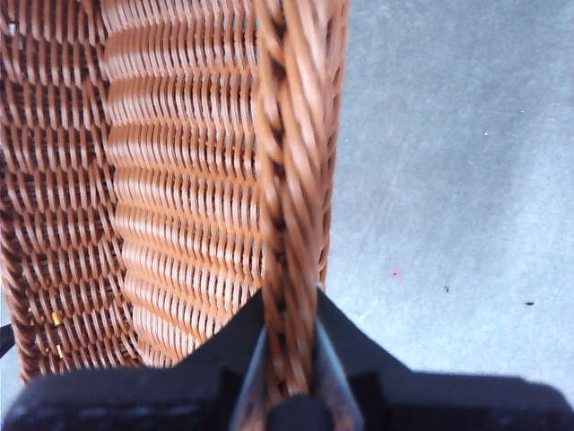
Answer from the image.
the point at (x=347, y=97) camera range (m) = 0.307
the point at (x=61, y=109) distance from the point at (x=21, y=186) (m) = 0.048
the point at (x=52, y=215) → the point at (x=475, y=123) length (m) = 0.274
